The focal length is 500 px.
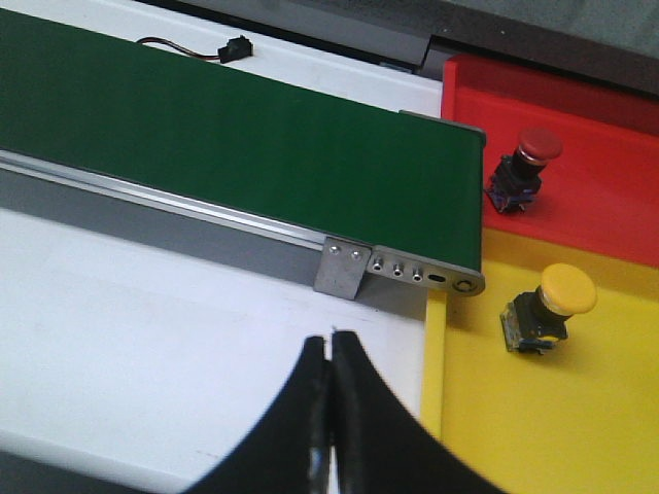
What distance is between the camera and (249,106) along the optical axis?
16.23 inches

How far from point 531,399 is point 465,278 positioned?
10.5 cm

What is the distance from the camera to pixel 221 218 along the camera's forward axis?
0.353 m

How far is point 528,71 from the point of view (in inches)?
22.01

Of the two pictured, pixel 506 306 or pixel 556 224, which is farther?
pixel 556 224

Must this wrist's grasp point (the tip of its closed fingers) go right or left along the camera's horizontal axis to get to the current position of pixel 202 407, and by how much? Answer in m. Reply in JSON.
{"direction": "left", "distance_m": 0.087}

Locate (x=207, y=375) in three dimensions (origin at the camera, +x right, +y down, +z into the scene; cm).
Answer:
(-8.6, 9.5, 34.7)

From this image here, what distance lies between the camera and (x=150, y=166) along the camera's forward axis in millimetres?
359

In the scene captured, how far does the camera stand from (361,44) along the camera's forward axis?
59.1 cm

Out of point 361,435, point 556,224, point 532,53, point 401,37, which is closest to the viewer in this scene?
point 361,435

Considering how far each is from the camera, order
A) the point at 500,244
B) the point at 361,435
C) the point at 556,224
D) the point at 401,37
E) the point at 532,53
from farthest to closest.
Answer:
the point at 401,37 → the point at 532,53 → the point at 556,224 → the point at 500,244 → the point at 361,435

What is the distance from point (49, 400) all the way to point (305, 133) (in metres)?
0.257

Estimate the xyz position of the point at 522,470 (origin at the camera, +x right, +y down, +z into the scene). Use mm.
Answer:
(125, 154, 334)

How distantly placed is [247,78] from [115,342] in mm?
237

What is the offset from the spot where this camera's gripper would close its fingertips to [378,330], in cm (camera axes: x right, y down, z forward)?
(3.4, 4.1, 27.0)

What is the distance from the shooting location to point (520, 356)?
1.268ft

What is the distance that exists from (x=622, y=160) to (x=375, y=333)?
0.360 meters

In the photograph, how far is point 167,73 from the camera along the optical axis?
1.382ft

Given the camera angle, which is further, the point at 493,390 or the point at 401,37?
the point at 401,37

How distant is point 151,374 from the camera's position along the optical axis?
1.121 ft

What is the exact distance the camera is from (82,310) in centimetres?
36.2

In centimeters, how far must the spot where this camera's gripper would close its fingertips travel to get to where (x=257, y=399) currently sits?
24.3

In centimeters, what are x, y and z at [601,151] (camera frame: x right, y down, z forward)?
(29.2, -9.2, 55.3)

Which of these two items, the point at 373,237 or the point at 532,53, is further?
the point at 532,53

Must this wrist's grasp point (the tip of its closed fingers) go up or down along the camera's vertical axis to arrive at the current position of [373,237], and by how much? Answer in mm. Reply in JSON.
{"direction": "up", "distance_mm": 31}

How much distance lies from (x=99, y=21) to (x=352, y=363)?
1.971 feet

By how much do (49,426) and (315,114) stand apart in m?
0.291
